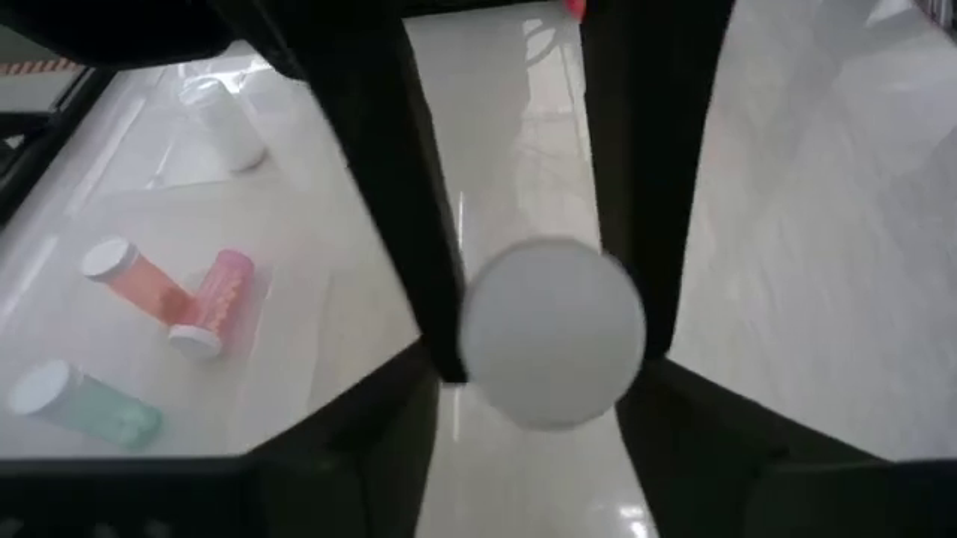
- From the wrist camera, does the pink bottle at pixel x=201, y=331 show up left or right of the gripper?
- For the pink bottle at pixel x=201, y=331, it's left.
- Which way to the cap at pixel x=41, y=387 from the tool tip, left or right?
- Left, I think.
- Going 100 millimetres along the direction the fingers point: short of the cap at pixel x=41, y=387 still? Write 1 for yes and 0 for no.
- 0
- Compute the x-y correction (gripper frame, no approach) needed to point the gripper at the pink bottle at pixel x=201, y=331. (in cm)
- You'd move 16.5 centimetres to the left and 6.4 centimetres down.
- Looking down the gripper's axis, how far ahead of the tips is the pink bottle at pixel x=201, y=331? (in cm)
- Approximately 14.0 centimetres.
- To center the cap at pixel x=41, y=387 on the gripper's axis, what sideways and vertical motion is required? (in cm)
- The in-plane displacement from the gripper axis to the cap at pixel x=41, y=387 amounts to 20.2 centimetres to the left and 6.2 centimetres down.
